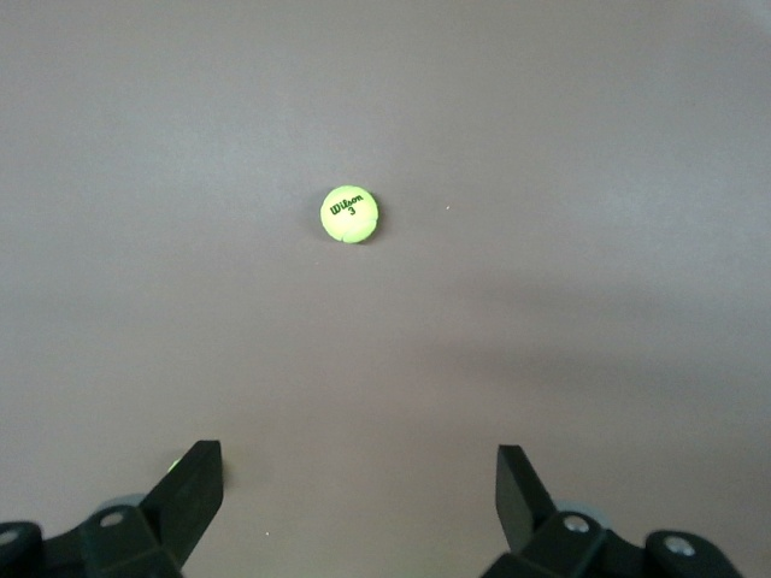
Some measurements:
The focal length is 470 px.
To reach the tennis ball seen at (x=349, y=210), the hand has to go left.
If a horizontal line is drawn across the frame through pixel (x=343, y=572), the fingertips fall above it.
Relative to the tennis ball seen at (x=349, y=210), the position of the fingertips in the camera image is lower.
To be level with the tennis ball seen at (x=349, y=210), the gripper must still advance 39.0 cm.
